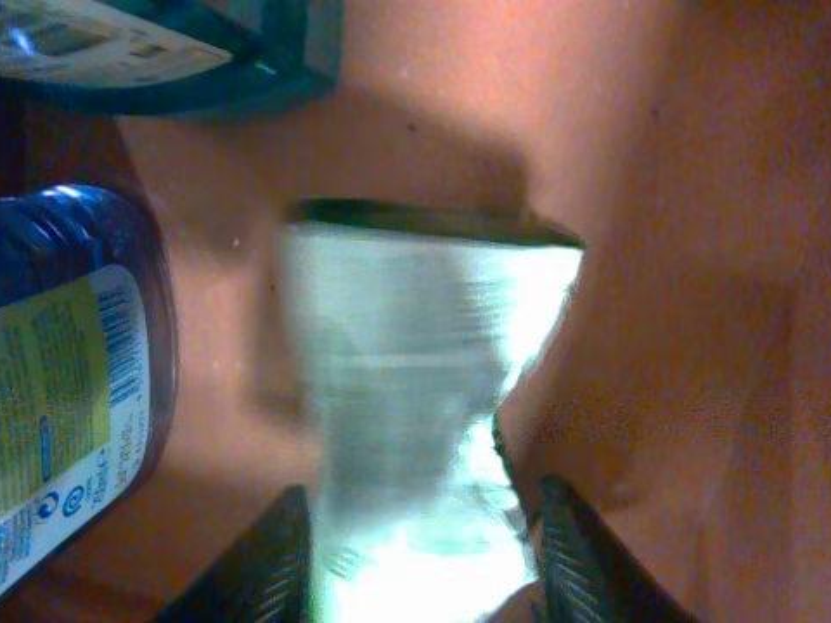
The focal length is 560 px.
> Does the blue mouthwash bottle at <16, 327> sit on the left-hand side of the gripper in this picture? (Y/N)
Y
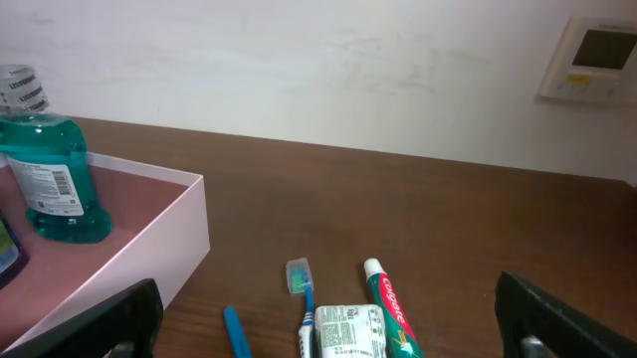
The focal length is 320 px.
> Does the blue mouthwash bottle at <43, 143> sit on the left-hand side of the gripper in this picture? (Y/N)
Y
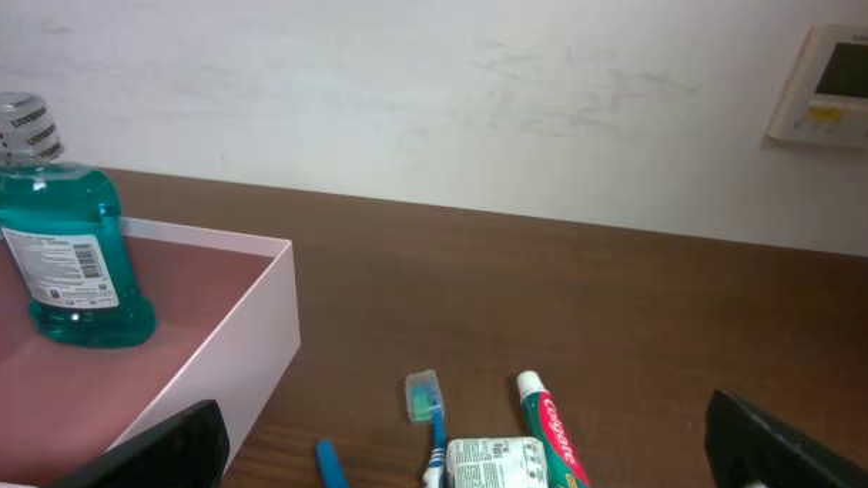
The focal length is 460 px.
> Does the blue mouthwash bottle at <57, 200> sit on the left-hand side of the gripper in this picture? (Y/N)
Y
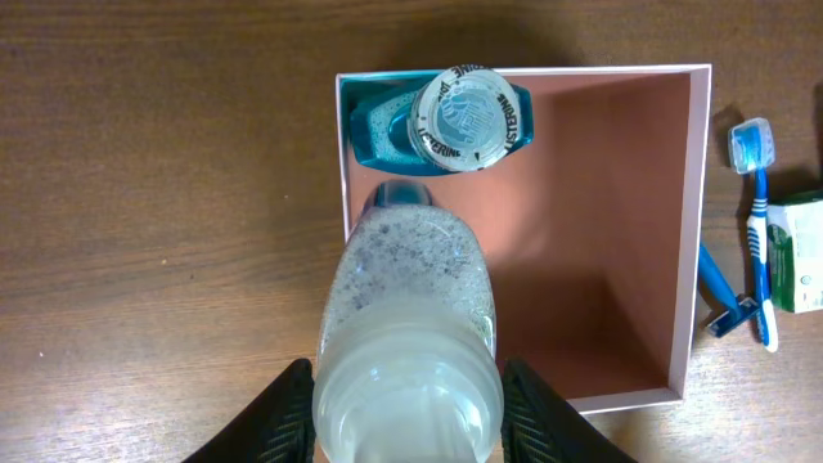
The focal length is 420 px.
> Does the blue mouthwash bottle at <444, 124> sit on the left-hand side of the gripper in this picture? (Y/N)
N
